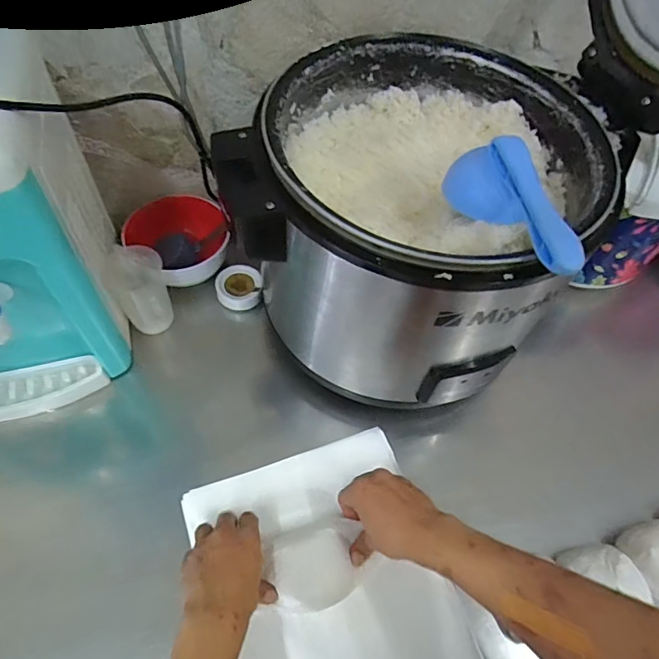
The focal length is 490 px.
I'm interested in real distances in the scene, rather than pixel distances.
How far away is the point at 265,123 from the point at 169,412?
531 millimetres

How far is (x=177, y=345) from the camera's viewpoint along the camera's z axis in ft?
2.472

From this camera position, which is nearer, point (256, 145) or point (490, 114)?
point (256, 145)

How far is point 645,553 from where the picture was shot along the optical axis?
1.755 feet

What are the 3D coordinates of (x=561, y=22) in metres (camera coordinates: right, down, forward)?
(0.325, -0.430, 0.682)

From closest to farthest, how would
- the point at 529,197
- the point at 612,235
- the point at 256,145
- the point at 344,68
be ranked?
the point at 529,197 → the point at 256,145 → the point at 344,68 → the point at 612,235

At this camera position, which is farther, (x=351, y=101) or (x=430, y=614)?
(x=351, y=101)

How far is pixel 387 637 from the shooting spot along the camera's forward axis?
0.517 m

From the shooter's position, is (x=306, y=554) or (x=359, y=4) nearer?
(x=306, y=554)

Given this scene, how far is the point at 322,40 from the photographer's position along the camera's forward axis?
59.8 centimetres

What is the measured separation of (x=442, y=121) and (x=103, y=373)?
53.9cm

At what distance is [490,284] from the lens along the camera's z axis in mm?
411

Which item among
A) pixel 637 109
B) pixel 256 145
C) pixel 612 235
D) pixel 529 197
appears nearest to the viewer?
pixel 529 197

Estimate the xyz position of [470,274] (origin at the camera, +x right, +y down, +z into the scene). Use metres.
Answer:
(0.118, -0.046, 0.408)

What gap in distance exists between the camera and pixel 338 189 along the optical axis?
0.572m

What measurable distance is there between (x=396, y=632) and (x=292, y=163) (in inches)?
20.68

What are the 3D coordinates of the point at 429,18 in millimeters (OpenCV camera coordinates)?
(126, -392, 615)

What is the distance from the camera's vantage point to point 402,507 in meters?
0.473

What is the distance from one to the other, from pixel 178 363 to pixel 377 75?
1.662ft

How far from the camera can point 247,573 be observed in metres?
0.446

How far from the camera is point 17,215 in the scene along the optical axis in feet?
1.346

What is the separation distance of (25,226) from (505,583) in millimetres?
501

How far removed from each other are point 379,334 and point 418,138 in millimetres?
254
